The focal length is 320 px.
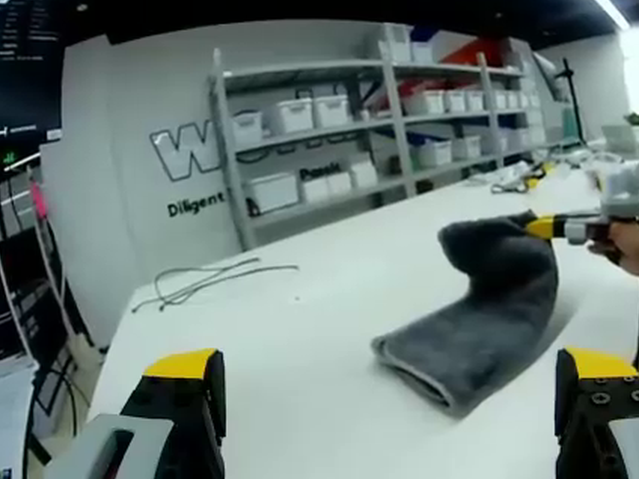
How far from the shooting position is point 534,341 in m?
0.312

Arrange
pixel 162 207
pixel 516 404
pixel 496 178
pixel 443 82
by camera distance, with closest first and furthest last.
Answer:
pixel 516 404 → pixel 496 178 → pixel 162 207 → pixel 443 82

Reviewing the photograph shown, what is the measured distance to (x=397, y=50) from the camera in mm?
2653

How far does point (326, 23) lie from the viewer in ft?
9.642

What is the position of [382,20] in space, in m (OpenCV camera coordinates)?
(0.633, -2.649, 3.179)

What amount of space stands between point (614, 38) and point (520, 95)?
2.740 metres

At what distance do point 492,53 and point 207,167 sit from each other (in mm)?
4665

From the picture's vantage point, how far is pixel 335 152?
10.403 feet

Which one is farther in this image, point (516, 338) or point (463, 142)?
point (463, 142)

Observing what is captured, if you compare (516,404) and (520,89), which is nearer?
(516,404)

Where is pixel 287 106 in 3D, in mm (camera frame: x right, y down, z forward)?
(-272, -973, 2236)

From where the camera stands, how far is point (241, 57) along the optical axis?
105.18 inches

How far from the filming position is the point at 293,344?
519 mm

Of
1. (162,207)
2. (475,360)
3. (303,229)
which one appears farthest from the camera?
(303,229)

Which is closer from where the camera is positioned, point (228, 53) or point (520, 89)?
point (228, 53)

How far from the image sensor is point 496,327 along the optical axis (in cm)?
35.1

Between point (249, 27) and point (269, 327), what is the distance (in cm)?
309.5

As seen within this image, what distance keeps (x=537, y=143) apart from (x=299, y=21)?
3927mm

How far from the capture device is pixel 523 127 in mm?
4035

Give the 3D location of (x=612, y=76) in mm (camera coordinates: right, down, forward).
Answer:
(5021, -2884, 3285)

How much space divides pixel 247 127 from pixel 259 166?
574mm

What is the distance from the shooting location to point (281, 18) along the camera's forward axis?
9.015 feet

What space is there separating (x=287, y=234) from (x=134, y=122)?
1769 millimetres
